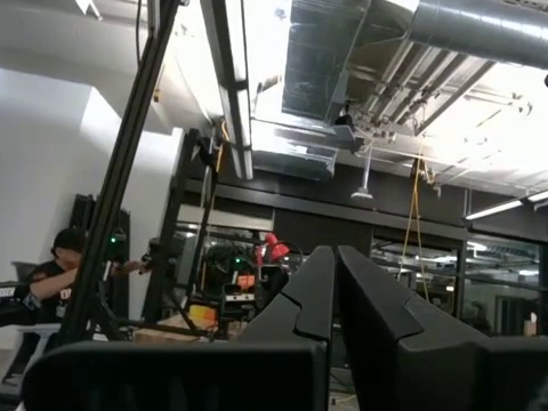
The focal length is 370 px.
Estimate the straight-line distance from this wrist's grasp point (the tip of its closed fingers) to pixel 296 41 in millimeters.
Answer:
3052

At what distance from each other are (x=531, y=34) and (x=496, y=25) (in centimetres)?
21.5

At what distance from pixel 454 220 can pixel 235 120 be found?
10.114 ft

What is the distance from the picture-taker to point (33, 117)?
3.681 meters

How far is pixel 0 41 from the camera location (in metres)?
3.682

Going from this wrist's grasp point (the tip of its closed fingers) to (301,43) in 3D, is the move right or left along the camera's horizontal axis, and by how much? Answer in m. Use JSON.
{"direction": "right", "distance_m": 0.201}

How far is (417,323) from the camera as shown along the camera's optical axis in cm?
6.2

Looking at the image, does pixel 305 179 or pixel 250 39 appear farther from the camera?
pixel 305 179

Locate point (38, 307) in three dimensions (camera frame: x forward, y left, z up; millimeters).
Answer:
(1020, 609, -265)

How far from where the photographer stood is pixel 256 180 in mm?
4899

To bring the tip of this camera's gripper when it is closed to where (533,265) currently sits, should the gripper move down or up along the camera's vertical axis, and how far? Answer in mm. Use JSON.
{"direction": "down", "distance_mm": 736}

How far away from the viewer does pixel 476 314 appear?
14.120 ft

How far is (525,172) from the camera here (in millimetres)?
4044

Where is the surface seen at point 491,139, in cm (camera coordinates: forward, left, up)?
(364.8, -224.5, 67.9)

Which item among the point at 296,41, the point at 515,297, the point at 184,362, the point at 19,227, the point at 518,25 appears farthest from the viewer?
the point at 515,297

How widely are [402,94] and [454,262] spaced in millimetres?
2420

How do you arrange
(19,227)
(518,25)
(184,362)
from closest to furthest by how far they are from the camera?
(184,362) → (518,25) → (19,227)

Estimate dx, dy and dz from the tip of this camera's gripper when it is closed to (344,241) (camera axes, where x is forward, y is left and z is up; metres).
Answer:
(4.626, -0.885, -0.441)

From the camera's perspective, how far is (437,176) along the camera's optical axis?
15.050 feet

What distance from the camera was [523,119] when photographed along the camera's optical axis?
323.5 cm

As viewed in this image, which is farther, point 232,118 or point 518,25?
point 232,118

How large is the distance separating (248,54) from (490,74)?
1995mm

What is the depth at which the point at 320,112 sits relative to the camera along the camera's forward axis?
12.360ft

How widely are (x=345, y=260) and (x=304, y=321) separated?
0.105ft

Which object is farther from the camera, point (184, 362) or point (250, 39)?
point (250, 39)

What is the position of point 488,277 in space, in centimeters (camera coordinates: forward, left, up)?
(440.2, -266.1, -90.2)

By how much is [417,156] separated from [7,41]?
431.6 cm
